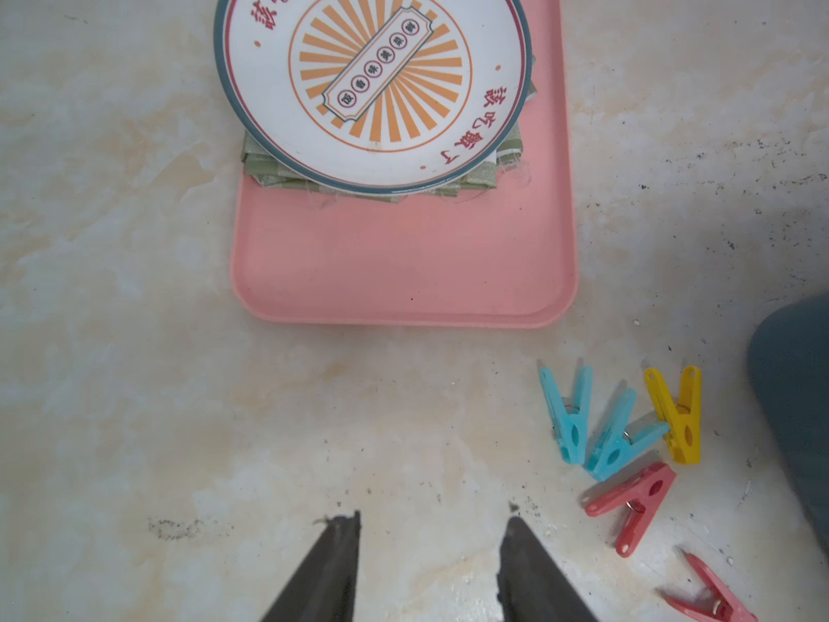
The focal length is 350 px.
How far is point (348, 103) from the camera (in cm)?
23.0
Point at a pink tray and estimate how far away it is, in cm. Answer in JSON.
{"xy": [472, 260], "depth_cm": 23.1}
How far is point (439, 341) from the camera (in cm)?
22.1
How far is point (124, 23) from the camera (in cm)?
25.8
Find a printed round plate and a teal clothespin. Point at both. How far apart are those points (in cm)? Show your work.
Printed round plate: at (379, 92), depth: about 23.3 cm
Teal clothespin: at (617, 448), depth: about 20.3 cm
Offset in the image plane: about 25.5 cm
Depth offset = 23.3 - 20.3 = 3.0 cm
Straight-line distance = sqrt(offset in the image plane^2 + depth offset^2) = sqrt(25.5^2 + 3.0^2) = 25.7 cm
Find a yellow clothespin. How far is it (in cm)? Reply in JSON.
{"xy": [683, 415], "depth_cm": 20.8}
